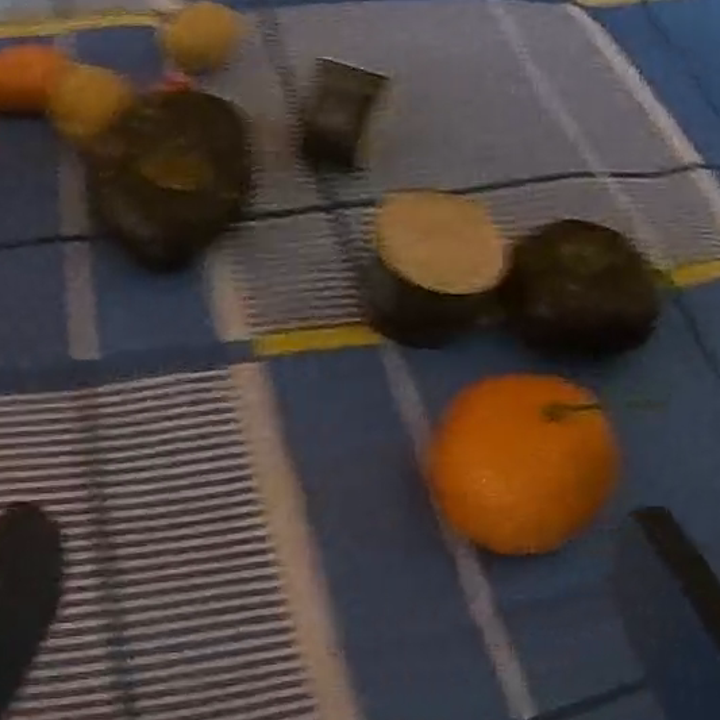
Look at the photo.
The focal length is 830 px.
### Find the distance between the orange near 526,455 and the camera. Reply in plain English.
Looking through the camera, the orange near 526,455 is about 16.4cm away.

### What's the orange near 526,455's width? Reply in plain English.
A grasp on the orange near 526,455 requires a jaw opening of about 4.2cm.

